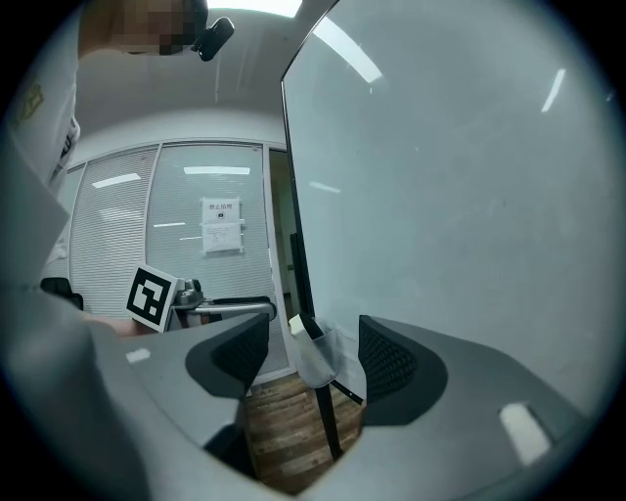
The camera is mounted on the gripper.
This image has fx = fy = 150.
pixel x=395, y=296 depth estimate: 14 centimeters
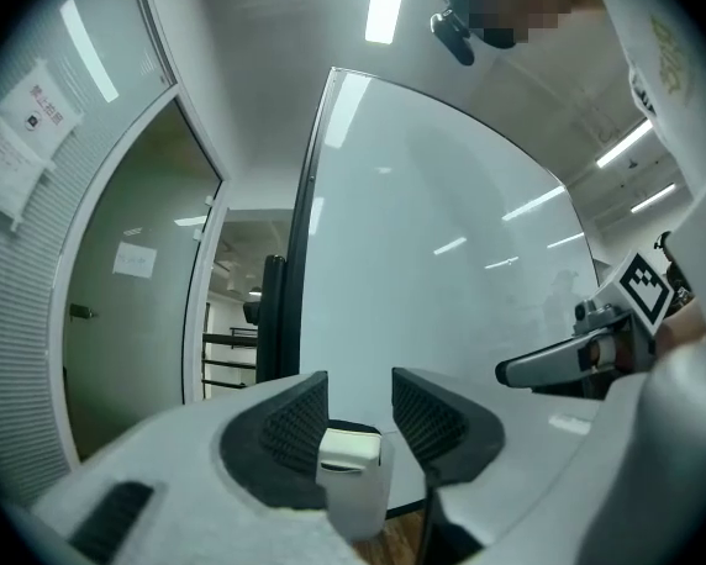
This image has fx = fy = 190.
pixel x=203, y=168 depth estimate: 118 centimeters
